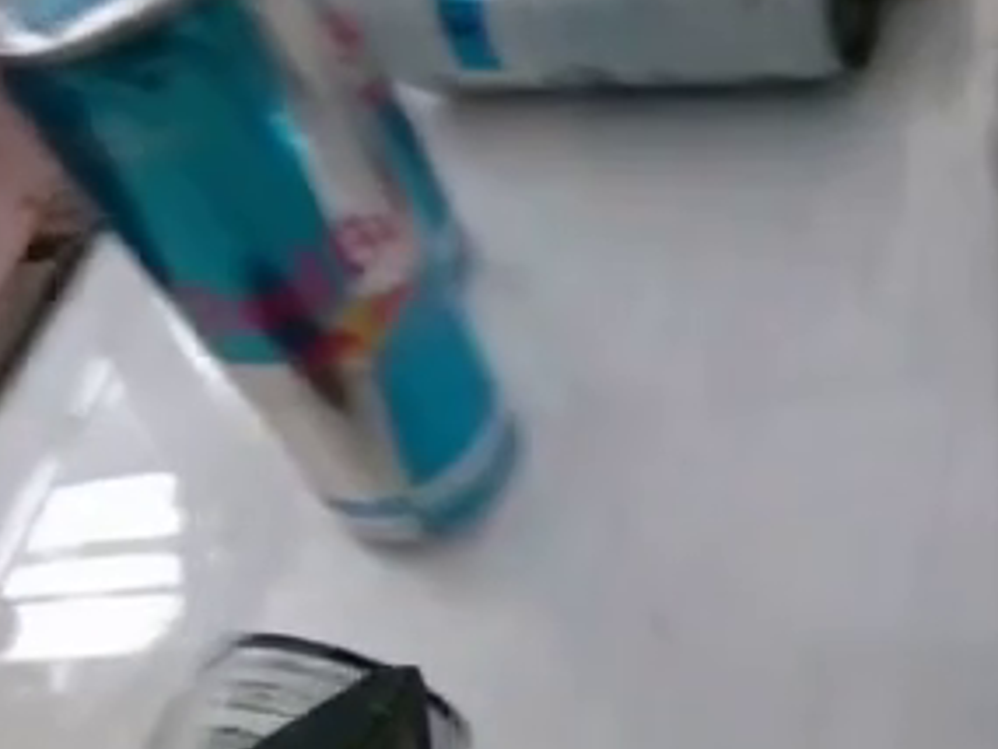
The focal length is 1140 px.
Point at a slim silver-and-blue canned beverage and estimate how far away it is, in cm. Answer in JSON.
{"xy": [141, 15], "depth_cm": 17.0}
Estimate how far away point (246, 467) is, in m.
0.310
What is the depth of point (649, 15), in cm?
31.6
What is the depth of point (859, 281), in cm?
28.5
